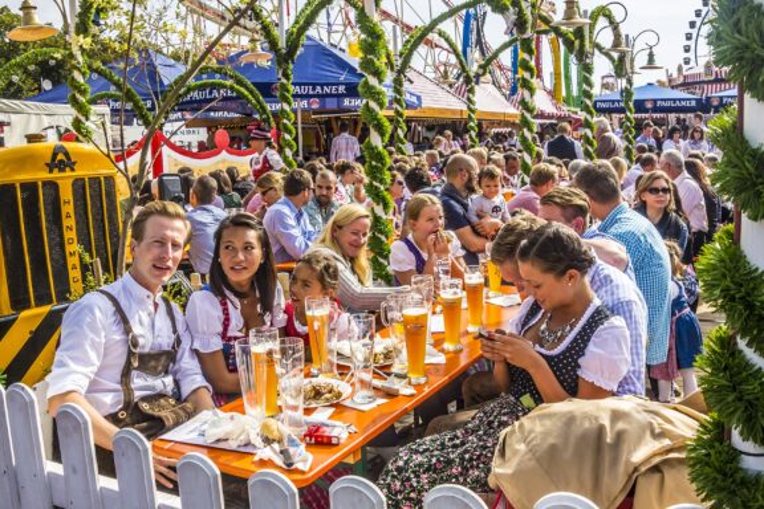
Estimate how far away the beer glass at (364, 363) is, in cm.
245.7
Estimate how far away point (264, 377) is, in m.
2.248
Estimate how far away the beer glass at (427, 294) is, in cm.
318.3
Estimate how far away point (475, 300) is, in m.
3.361
